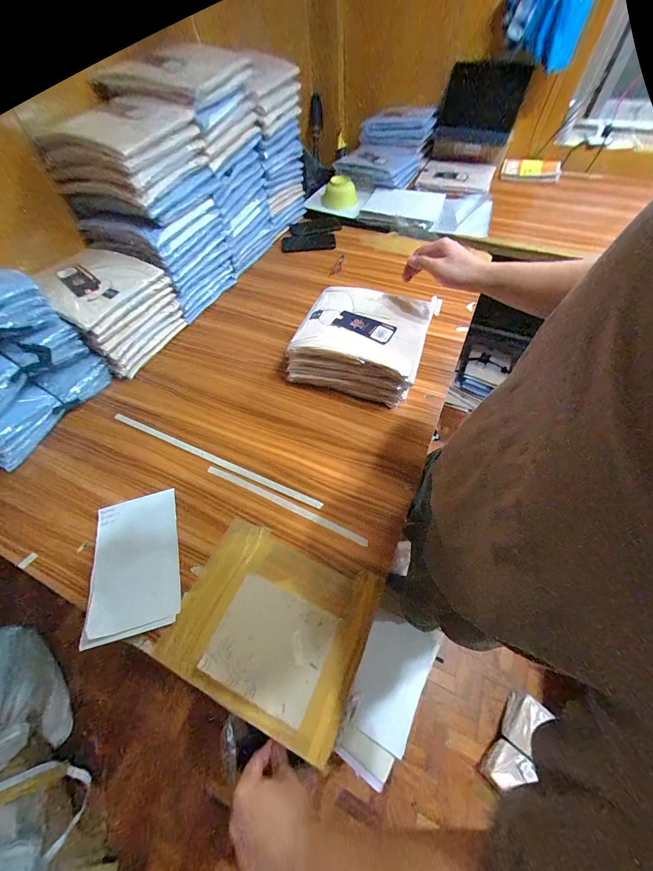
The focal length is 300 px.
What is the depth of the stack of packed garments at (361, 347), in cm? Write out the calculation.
Opposite edges: (290, 340), (417, 372)
True size ~ 28.3 cm
Size in the image = sqrt((417 - 290)**2 + (372 - 340)**2) = 131 px
Depth = focal length * true size / size in the image = 300 * 28.3 / 131 = 64.8 cm
